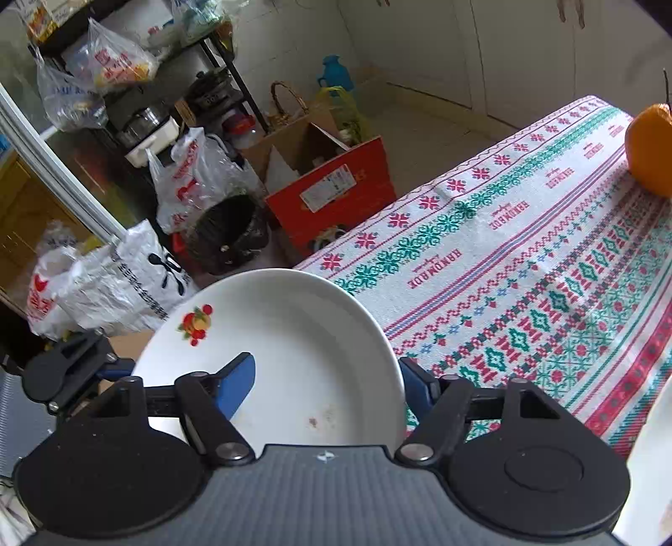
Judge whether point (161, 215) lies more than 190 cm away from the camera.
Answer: No.
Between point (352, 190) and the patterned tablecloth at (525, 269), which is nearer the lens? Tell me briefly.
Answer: The patterned tablecloth at (525, 269), I think.
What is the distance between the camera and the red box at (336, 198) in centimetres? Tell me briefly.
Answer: 73.1 cm from the camera.
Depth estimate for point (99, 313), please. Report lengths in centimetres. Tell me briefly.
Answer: 61.5 cm, roughly.
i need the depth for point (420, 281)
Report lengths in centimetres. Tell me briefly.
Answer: The depth is 18.6 cm.
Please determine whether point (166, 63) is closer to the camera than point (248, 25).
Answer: Yes.
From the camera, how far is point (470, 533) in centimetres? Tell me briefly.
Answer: Depth: 3.3 cm.
